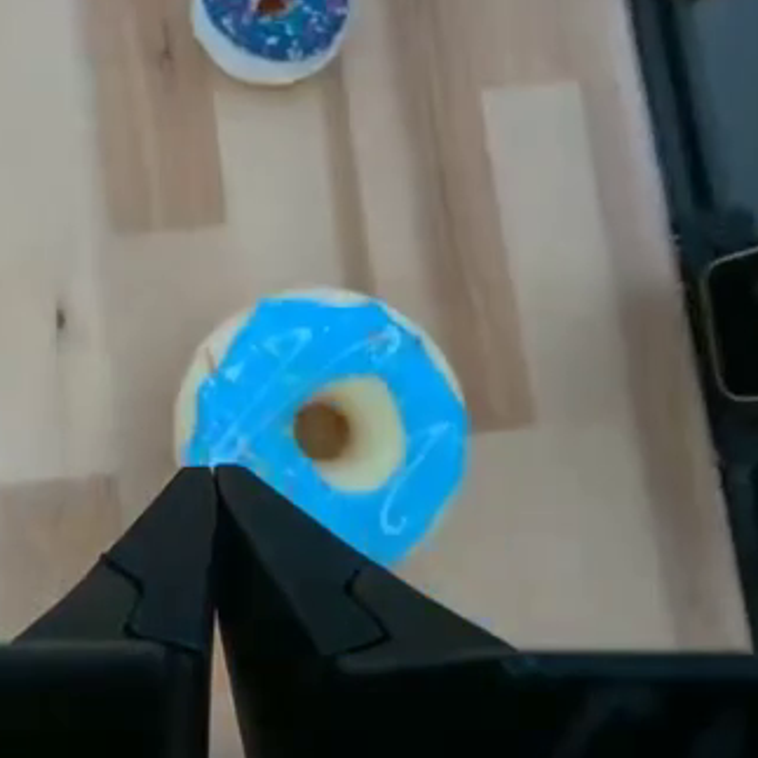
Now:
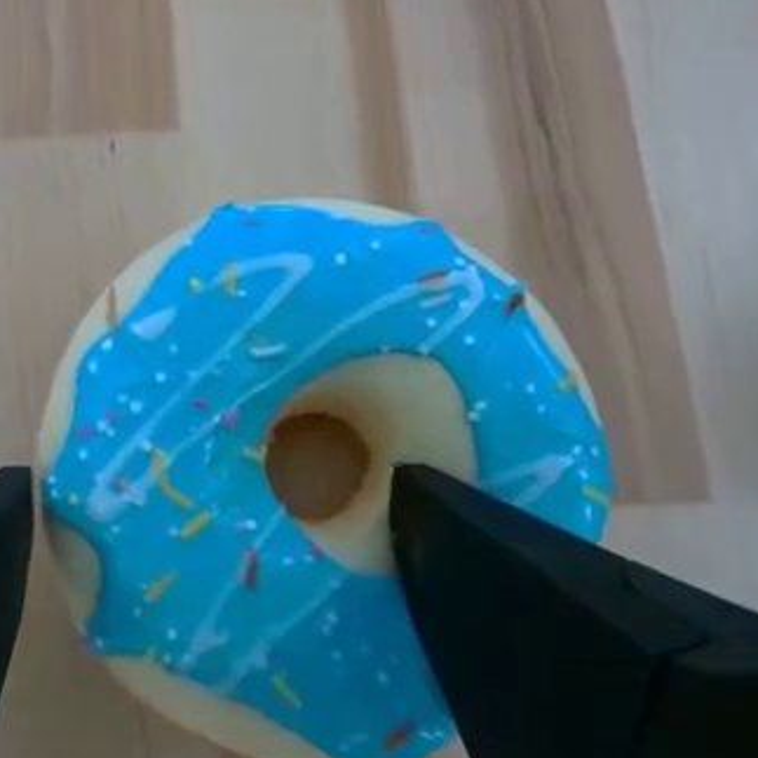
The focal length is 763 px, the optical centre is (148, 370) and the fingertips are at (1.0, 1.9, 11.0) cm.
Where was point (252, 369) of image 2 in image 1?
[285, 390]
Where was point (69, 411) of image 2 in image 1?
[194, 418]
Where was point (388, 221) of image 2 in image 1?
[350, 304]
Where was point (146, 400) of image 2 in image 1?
[234, 411]
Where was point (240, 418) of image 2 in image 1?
[282, 415]
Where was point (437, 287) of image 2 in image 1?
[376, 340]
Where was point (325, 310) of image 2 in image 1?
[319, 357]
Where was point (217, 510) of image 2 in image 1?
[274, 456]
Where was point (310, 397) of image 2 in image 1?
[315, 398]
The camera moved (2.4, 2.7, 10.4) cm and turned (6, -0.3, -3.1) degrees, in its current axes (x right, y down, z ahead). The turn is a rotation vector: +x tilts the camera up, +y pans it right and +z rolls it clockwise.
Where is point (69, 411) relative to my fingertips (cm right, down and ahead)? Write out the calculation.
Match in image 1: (194, 418)
Lens distortion: small
With the camera's turn undone = (194, 418) rotated by (-6, 0.3, 3.1) degrees = (194, 502)
Parallax in x = 194 - 69 = 125 px
Pixels from centre = 194 - 148 = 46 px
Depth = (focal length * move right - pixels from centre * move ahead) / parallax = (763 * 2.4 - 46 * 10.4) / 125 = (1831.2 - 478.4) / 125 = 1352.8 / 125 = 10.8 cm
Right of the camera = (x - centre x) * depth / focal length = (69 - 148) * 10.8 / 763 = -1.1 cm
Down from the camera = (y - centre y) * depth / focal length = (411 - 370) * 10.8 / 763 = 0.6 cm
From the fingertips = (right, down, depth) - fingertips = (-1.1, 0.6, 10.8) - (1.0, 1.9, 11.0) = (-2.1, -1.3, -0.2) cm
Between the fingers? maybe
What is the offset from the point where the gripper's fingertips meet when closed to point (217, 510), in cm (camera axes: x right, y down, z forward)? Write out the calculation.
Match in image 1: (274, 456)
Lens distortion: small
With the camera's turn undone = (274, 456) rotated by (-6, 0.3, 3.1) degrees = (273, 545)
Parallax in x = 273 - 217 = 56 px
Pixels from centre = 273 - 148 = 125 px
Depth = (focal length * move right - pixels from centre * move ahead) / parallax = (763 * 2.4 - 125 * 10.4) / 56 = (1831.2 - 1300) / 56 = 531.2 / 56 = 9.5 cm
Right of the camera = (x - centre x) * depth / focal length = (217 - 148) * 9.5 / 763 = 0.9 cm
Down from the camera = (y - centre y) * depth / focal length = (510 - 370) * 9.5 / 763 = 1.7 cm
From the fingertips = (right, down, depth) - fingertips = (0.9, 1.7, 9.5) - (1.0, 1.9, 11.0) = (-0.1, -0.2, -1.5) cm
Between the fingers? yes
